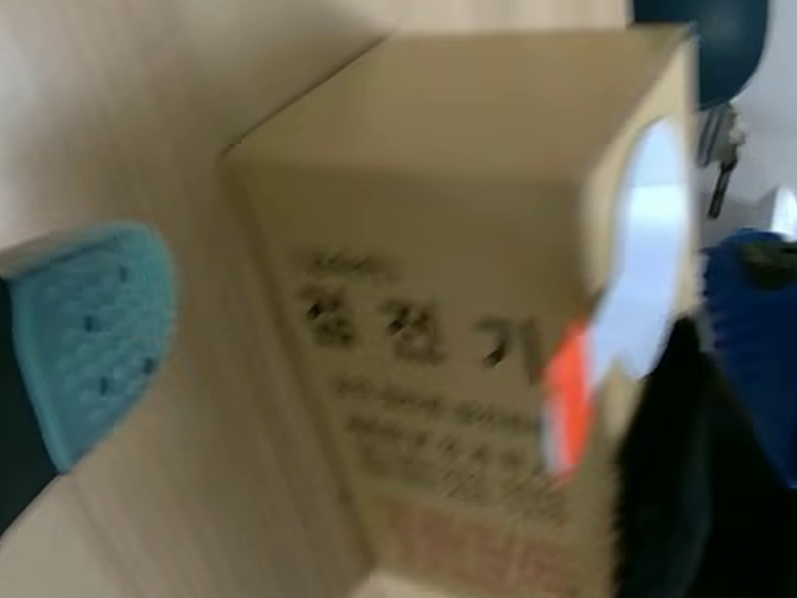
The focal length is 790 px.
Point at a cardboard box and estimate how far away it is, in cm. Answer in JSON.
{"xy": [432, 201], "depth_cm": 18.3}
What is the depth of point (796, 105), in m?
2.43
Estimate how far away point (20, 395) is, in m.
0.09
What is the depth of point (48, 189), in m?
0.18
